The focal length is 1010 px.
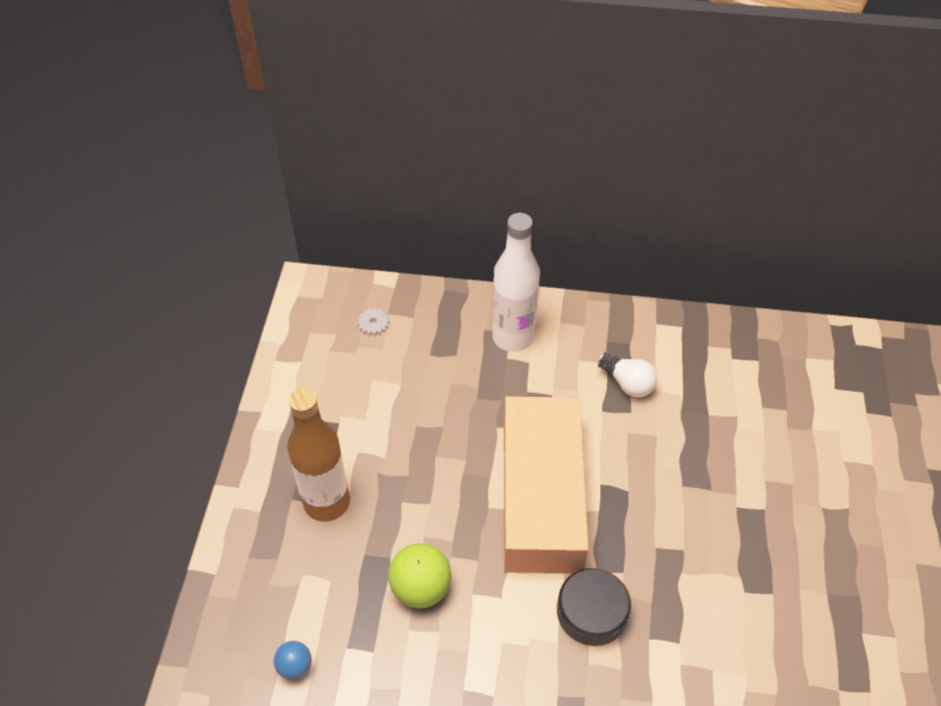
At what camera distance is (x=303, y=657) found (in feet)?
3.680

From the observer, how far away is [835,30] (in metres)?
1.191

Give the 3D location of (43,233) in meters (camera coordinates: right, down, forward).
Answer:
(-1.050, -0.295, 2.478)

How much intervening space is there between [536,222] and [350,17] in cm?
41.8

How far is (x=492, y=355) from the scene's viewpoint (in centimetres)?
141.8

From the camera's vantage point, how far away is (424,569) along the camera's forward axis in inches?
45.35

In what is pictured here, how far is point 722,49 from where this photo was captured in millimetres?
1230

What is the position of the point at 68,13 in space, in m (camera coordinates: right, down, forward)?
(-1.203, -1.016, 3.013)

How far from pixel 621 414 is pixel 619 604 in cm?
28.8

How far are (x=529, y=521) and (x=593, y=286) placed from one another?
53.5 cm

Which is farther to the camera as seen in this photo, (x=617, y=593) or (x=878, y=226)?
(x=878, y=226)

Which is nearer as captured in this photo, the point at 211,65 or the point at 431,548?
the point at 431,548

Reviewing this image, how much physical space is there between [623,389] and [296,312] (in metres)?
0.484

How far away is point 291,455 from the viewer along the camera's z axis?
1.156 meters

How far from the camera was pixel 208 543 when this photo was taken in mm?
1244

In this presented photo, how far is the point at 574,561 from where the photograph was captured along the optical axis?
1.192m

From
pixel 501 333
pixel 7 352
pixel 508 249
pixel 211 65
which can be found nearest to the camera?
pixel 508 249

